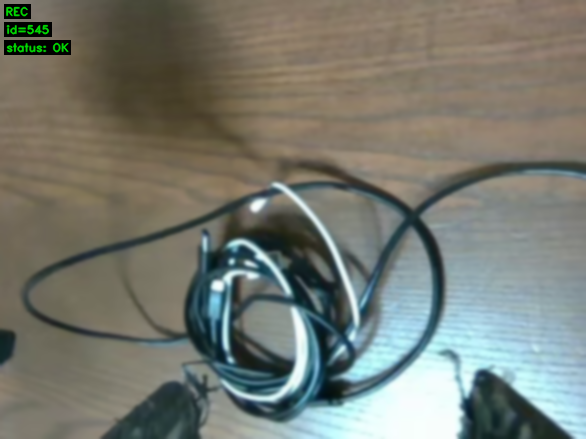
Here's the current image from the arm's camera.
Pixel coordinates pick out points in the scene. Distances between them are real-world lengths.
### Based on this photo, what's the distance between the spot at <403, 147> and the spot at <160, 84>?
My estimate is 193 millimeters.

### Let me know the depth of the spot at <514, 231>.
Around 291 millimeters.

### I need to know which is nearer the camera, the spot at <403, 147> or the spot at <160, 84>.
The closer one is the spot at <403, 147>.

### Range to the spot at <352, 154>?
I'd estimate 334 millimeters.

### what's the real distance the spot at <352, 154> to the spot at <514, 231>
It comes to 107 millimeters.

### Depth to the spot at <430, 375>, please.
Maybe 317 millimeters.

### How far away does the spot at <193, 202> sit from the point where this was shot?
I'd say 395 millimeters.

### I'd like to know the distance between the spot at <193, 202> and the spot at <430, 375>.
Looks like 203 millimeters.

